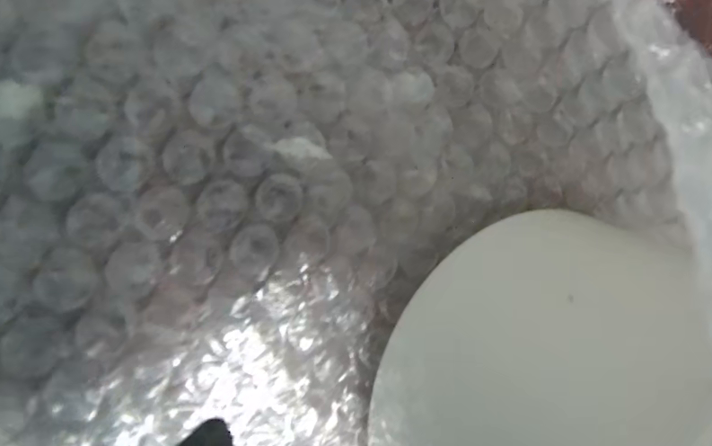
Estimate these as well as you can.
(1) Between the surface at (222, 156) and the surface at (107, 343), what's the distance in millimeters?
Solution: 38 mm
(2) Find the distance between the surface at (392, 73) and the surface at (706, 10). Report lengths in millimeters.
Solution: 102 mm
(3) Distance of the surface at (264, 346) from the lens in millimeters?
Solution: 144 mm
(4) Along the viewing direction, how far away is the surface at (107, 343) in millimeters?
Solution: 135 mm
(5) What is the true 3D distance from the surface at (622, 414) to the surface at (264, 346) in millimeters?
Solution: 81 mm
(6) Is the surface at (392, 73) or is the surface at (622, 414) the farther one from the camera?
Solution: the surface at (392, 73)
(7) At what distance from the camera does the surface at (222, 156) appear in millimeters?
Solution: 132 mm
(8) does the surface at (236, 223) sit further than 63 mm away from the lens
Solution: yes
